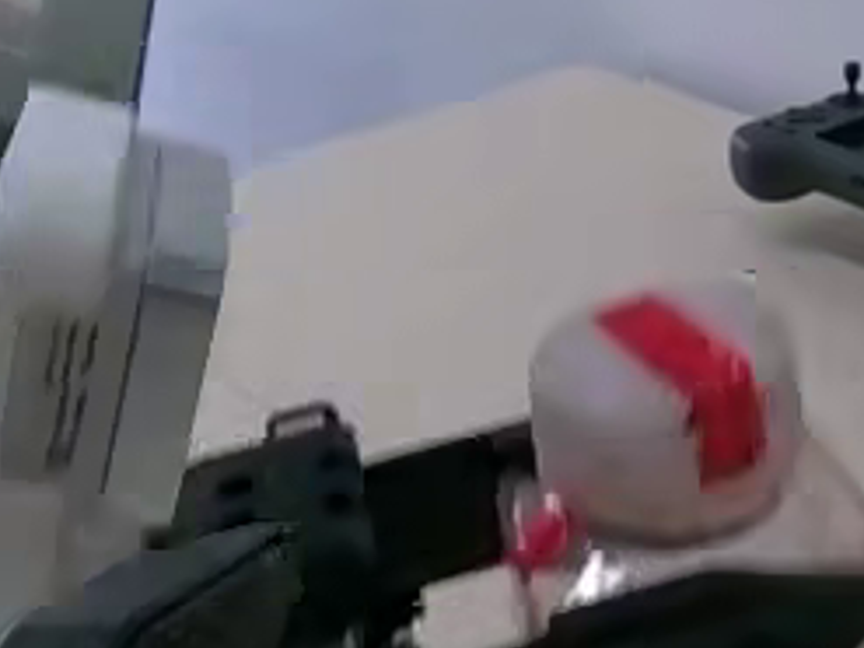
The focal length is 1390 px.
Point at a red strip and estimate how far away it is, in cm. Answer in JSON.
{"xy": [680, 352], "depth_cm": 18.7}
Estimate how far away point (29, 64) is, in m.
1.027
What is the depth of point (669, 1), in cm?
84.4
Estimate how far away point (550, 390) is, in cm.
18.5
